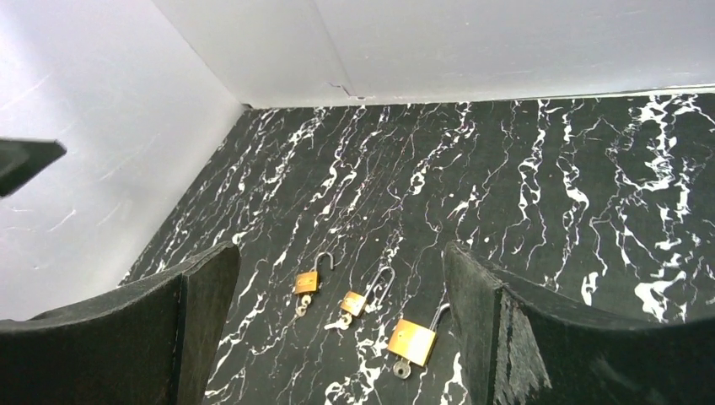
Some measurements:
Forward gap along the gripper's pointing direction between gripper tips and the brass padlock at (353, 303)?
5.1 inches
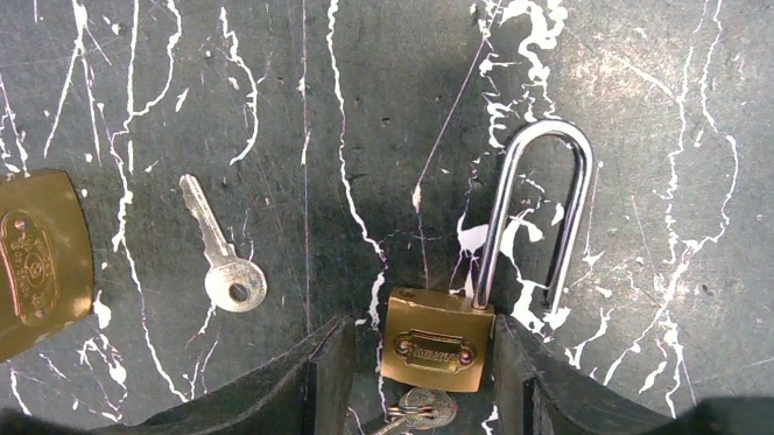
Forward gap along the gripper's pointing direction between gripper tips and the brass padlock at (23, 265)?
0.2 inches
